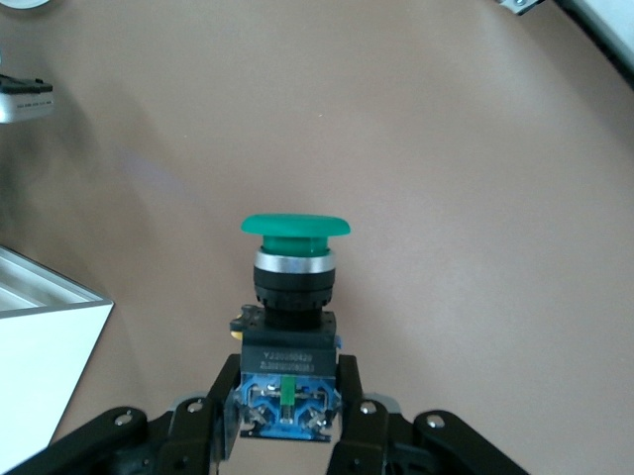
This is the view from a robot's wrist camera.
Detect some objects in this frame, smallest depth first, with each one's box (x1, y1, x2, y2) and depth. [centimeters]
1. white box: [0, 246, 114, 473], 36.2 cm
2. white and black device: [0, 74, 54, 124], 36.2 cm

